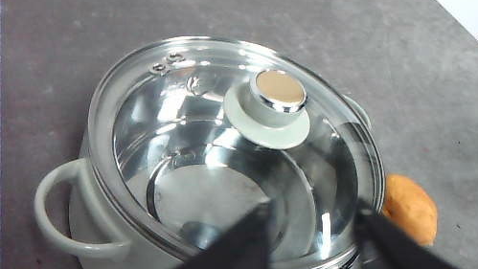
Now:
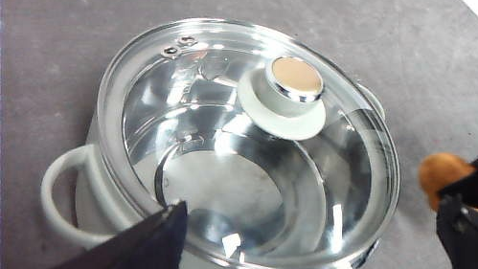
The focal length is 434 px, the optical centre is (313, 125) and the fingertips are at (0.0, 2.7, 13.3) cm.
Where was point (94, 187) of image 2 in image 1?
[86, 199]
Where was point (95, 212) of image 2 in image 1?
[87, 224]
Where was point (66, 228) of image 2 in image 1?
[59, 239]
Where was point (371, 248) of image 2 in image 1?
[358, 251]
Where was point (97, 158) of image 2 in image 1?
[88, 171]
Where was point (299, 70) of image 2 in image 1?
[282, 82]
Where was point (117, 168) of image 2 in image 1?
[108, 181]
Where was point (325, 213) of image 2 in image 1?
[315, 220]
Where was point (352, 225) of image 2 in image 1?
[339, 229]
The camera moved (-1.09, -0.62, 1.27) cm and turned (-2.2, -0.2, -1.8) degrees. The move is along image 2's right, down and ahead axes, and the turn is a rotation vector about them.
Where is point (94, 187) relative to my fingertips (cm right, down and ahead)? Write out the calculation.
Same point in image 1: (86, 199)
Lens distortion: small
Corrected for the turn = (86, 199) rotated by (2.2, 0.2, 1.8) degrees = (87, 175)
Disparity in y = 175 − 187 = -12 px
Pixels from centre = 175 − 125 = 50 px
Depth = (focal length × move down − pixels from centre × move ahead) ÷ disparity = (434 × (-0.62) − 50 × 1.27) ÷ (-12) = (-269.08 − 63.5) ÷ (-12) = -332.58 ÷ (-12) = 27.7 cm
Right of the camera = (x − centre x) × depth ÷ focal length = (94 − 313) × 27.7 ÷ 434 = -14.0 cm
Down from the camera = (y − centre y) × depth ÷ focal length = (187 − 125) × 27.7 ÷ 434 = 4.0 cm
Offset = (right, down, depth) − fingertips = (-14.0, 4.0, 27.7) − (0.0, 2.7, 13.3) = (-14.0, 1.3, 14.4) cm
Is that point where the fingertips would close? no
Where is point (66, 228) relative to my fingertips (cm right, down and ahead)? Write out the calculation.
Same point in image 1: (59, 239)
Lens distortion: small
Corrected for the turn = (59, 239) rotated by (2.2, 0.2, 1.8) degrees = (60, 213)
Disparity in y = 213 − 228 = -15 px
Pixels from centre = 213 − 125 = 88 px
Depth = (focal length × move down − pixels from centre × move ahead) ÷ disparity = (434 × (-0.62) − 88 × 1.27) ÷ (-15) = (-269.08 − 111.76) ÷ (-15) = -380.84 ÷ (-15) = 25.4 cm
Right of the camera ≈ -14.3 cm
Down from the camera ≈ 6.0 cm
Offset = (right, down, depth) − fingertips = (-14.3, 6.0, 25.4) − (0.0, 2.7, 13.3) = (-14.3, 3.3, 12.1) cm
Is that point where the fingertips would close? no
